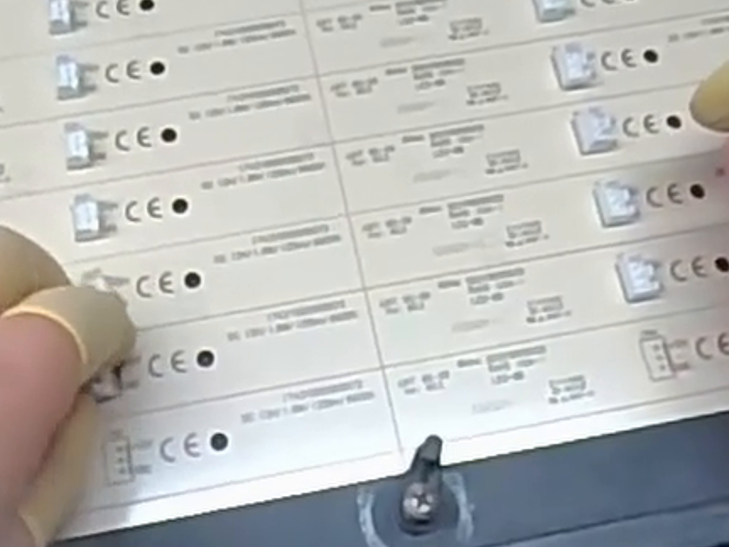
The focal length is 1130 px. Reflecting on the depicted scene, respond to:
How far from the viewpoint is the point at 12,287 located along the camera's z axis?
0.713ft

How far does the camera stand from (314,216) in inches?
11.14

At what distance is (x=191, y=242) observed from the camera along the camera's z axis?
279 mm

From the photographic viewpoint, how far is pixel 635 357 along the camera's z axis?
278 millimetres

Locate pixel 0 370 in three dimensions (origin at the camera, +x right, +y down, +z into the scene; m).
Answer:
(-0.064, 0.017, 0.194)

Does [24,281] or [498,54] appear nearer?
[24,281]

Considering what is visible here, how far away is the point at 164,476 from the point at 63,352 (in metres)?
0.062

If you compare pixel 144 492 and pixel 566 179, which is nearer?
pixel 144 492

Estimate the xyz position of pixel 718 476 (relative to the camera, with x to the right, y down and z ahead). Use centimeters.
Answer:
(8.2, 4.7, 26.9)

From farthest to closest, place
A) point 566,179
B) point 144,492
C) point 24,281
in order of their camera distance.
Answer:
point 566,179 → point 144,492 → point 24,281

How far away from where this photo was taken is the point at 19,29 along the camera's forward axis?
29.3 cm

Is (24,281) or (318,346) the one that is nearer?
(24,281)

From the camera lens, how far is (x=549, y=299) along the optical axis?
28.0 cm

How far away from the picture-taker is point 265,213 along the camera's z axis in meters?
0.282

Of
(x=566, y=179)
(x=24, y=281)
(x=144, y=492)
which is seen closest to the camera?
(x=24, y=281)

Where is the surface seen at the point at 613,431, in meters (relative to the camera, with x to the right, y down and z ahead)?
(0.059, 0.037, 0.272)

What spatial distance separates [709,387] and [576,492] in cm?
4.2

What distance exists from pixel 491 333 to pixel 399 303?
24 mm

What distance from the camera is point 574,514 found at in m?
0.265

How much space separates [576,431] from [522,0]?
0.117 m

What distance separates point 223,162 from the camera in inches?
11.27

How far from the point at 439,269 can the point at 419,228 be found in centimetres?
1.2
